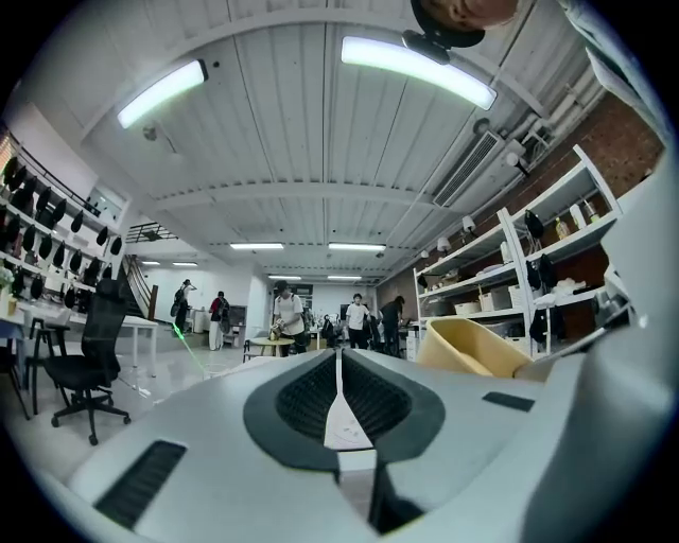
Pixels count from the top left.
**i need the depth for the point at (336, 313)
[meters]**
I'd say 5.599 m.

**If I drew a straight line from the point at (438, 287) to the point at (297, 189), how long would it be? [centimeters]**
About 270.6 cm.

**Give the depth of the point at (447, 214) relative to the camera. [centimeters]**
I'd estimate 278.0 cm.

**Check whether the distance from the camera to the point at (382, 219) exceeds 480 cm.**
no

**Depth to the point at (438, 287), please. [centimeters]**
Approximately 243.2 cm.

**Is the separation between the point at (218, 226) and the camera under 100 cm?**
no

